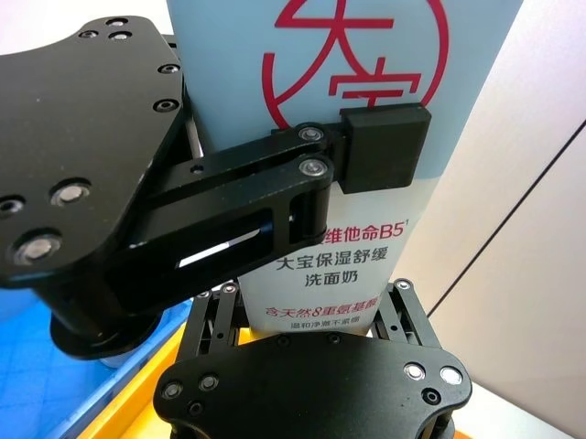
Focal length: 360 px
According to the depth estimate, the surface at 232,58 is 2.8 in from the camera.
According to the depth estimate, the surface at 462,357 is 22.3 in from the camera.
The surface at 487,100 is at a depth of 16.0 in.
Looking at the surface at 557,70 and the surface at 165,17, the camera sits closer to the surface at 557,70.
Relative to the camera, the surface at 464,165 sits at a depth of 17.4 in.
